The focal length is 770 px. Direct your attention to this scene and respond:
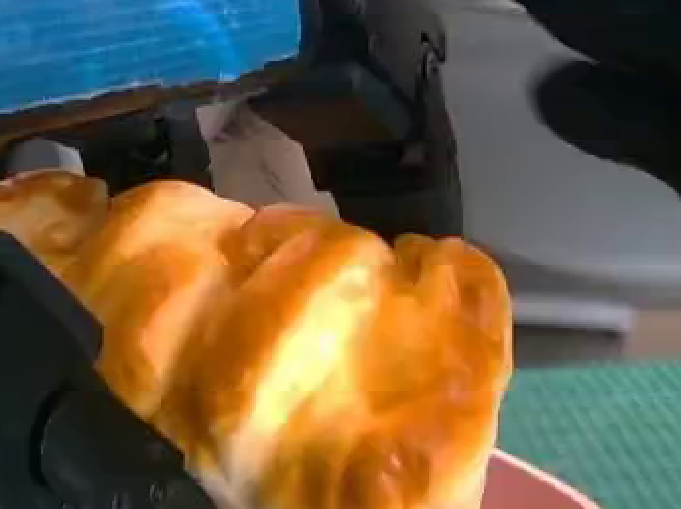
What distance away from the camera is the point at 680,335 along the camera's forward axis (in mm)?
1458

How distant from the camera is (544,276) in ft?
3.63

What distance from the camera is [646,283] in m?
1.09

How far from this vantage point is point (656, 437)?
433 millimetres

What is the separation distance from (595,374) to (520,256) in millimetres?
630

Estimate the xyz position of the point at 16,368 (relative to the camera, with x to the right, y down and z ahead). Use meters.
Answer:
(-0.036, 0.013, 0.084)

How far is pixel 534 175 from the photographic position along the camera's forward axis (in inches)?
40.44

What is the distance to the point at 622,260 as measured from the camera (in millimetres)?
1078

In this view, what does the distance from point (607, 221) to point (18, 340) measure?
103.9cm

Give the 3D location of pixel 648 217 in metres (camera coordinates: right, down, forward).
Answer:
(0.404, -0.050, 1.034)

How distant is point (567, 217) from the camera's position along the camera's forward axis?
3.454ft

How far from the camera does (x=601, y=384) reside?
1.554 feet

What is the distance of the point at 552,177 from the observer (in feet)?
3.35

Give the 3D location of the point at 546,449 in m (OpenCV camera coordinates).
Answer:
(0.109, 0.103, 0.422)

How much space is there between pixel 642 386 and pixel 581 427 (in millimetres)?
62
